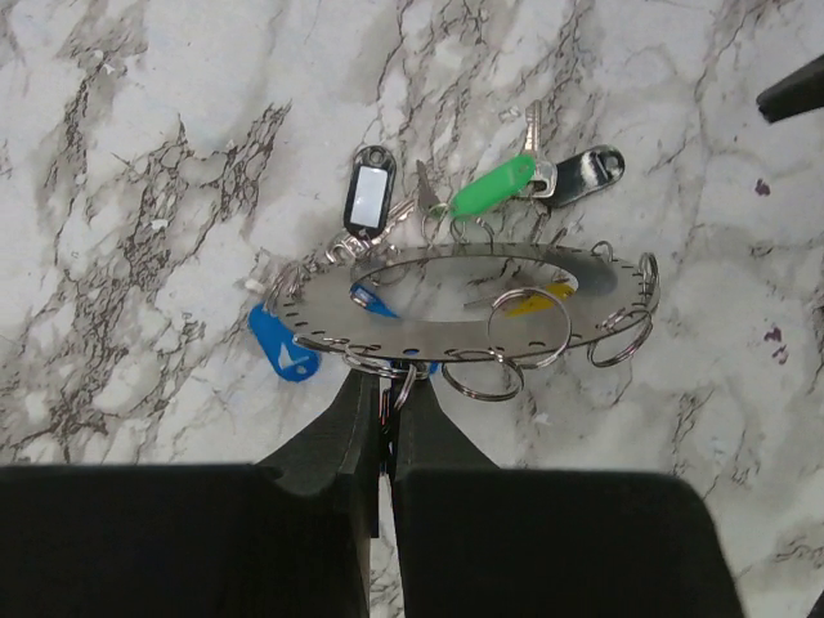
Q: What is the true length of the green tag seen at x=492, y=192, not its size in pixels?
A: I'd put the green tag seen at x=492, y=192 at 4.7 centimeters.
Q: Check whether the green tag seen at x=492, y=192 measures more than 0.7 centimeters from side to side.
A: yes
Q: what's the real distance the blue tag seen at x=281, y=345 to the white-faced black tag seen at x=370, y=193
A: Looks like 9.0 centimeters.
